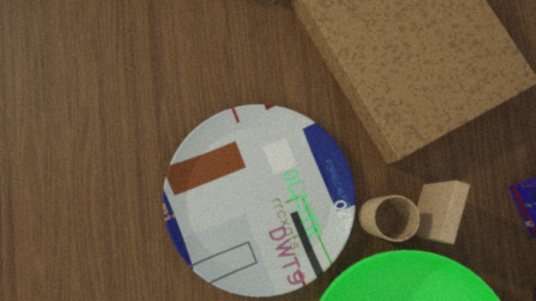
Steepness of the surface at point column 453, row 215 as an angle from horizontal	1 deg
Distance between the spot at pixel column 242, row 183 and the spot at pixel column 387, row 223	125 mm
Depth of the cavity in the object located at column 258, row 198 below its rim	9 mm
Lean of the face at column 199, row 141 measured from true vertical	63 deg
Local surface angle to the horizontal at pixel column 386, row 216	0 deg
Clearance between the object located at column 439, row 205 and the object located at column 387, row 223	12 mm
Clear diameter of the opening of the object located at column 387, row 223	31 mm
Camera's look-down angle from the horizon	81 deg
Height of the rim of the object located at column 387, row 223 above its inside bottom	41 mm
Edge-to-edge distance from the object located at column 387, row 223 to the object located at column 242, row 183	6 mm
